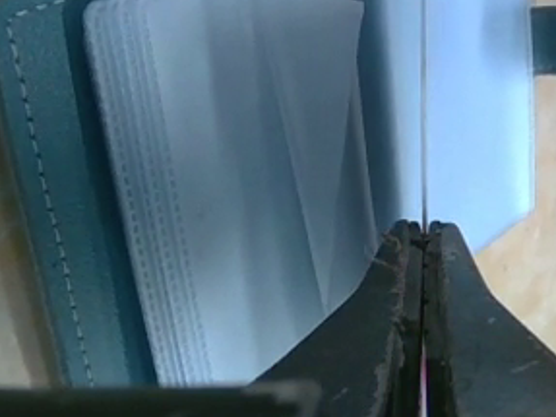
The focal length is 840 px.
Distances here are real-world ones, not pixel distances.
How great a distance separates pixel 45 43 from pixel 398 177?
98mm

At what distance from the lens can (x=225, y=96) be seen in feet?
0.481

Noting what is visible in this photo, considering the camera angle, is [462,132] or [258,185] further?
[462,132]

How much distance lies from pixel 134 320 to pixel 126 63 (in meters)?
0.044

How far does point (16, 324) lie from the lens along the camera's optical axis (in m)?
0.145

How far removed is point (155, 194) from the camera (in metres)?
0.140

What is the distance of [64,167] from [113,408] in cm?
10.0

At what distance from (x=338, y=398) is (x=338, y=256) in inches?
4.69

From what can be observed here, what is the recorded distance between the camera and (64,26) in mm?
124

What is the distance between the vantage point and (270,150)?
159 mm

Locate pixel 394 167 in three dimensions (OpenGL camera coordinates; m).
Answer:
(0.028, 0.010, -0.196)

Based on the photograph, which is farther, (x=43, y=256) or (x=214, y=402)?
(x=43, y=256)

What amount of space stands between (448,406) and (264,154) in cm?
9.1

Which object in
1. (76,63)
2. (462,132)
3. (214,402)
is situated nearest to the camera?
(214,402)

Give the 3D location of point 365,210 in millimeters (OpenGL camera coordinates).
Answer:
(20, 0, -191)

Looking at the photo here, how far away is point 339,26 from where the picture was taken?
0.553 feet

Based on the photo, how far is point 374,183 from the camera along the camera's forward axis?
0.635ft

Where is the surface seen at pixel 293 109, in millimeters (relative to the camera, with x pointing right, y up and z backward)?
(3, 19, -162)

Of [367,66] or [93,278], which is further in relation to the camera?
[367,66]

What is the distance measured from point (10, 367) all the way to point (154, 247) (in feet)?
0.098

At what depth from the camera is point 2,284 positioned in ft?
0.466

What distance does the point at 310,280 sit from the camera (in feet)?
0.586

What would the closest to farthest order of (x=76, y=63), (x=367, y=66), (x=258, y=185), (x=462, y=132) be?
(x=76, y=63) < (x=258, y=185) < (x=367, y=66) < (x=462, y=132)
